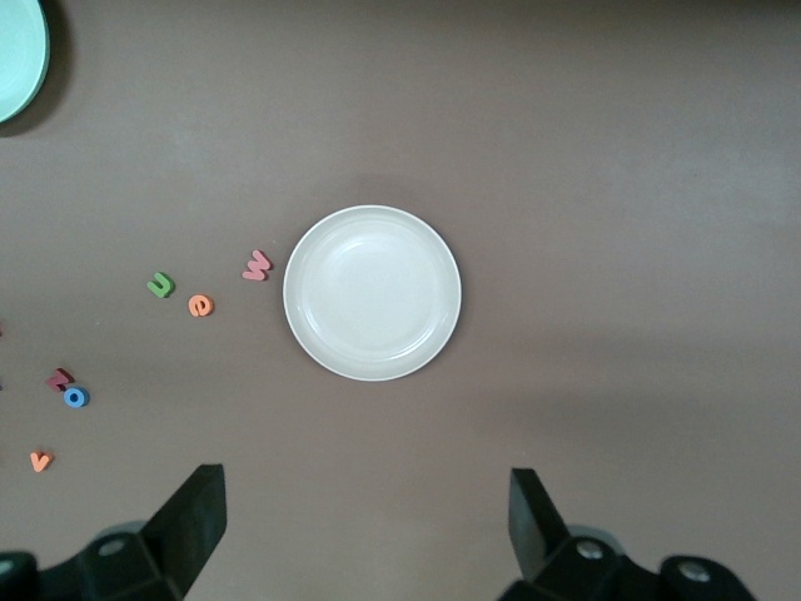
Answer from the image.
Would you mind estimating how wide the beige plate is?
Side to side, the width of the beige plate is about 204 mm.
distance camera the beige plate
The beige plate is at a depth of 560 mm.
